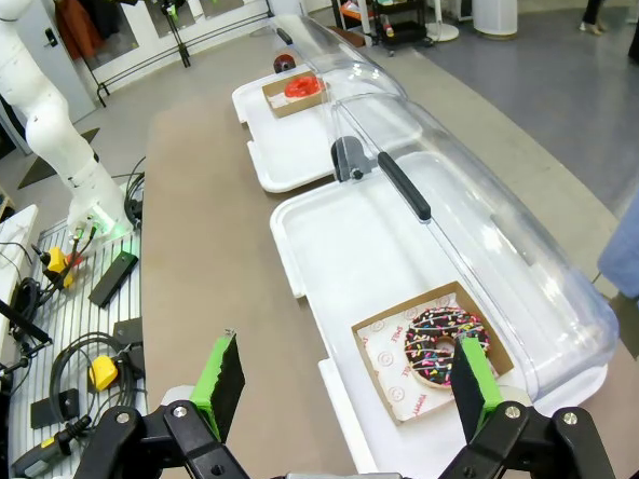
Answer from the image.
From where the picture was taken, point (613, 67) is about 2.29 meters away.
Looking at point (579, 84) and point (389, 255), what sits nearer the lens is point (389, 255).
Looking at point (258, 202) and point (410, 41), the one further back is point (410, 41).
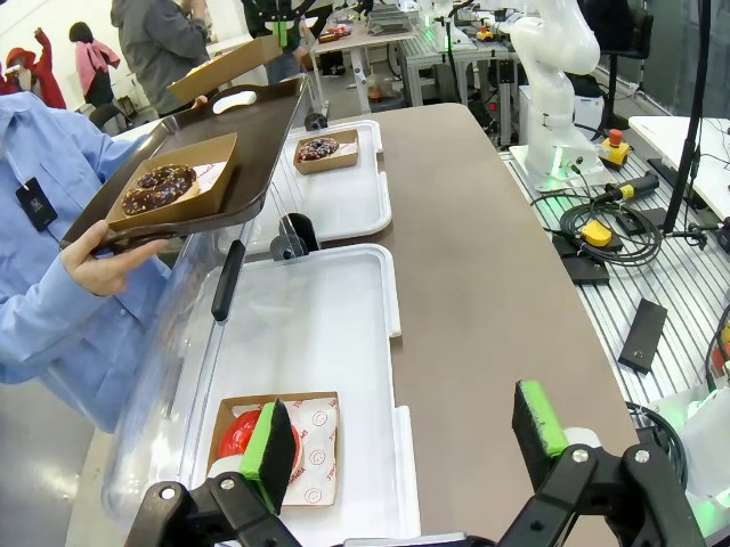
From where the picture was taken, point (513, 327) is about 0.50 meters away.
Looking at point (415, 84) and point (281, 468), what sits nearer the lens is point (281, 468).
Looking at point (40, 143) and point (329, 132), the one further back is point (329, 132).
